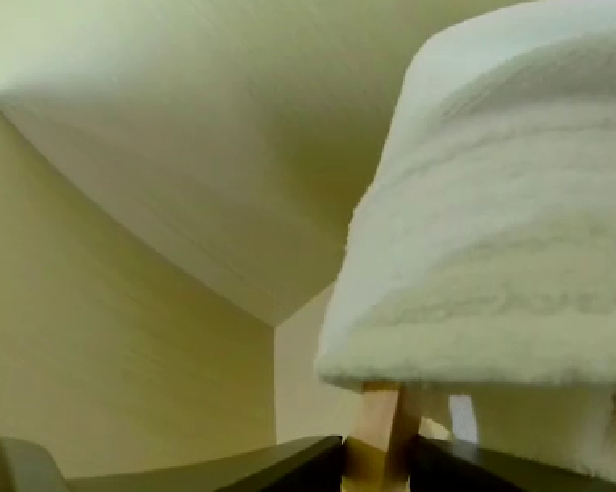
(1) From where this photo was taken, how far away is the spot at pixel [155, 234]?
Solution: Approx. 33.8 centimeters.
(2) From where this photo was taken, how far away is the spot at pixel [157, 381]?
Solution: Approx. 23.3 centimeters.
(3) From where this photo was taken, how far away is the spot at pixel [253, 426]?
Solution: Approx. 26.8 centimeters.
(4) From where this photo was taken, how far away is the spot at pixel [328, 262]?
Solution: Approx. 38.8 centimeters.
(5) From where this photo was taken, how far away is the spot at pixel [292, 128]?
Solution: Approx. 29.6 centimeters.
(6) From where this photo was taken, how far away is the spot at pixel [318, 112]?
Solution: Approx. 28.7 centimeters.
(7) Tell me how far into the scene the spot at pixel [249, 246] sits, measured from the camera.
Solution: Approx. 36.2 centimeters.
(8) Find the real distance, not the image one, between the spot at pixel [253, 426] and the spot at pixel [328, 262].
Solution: Approx. 25.9 centimeters.
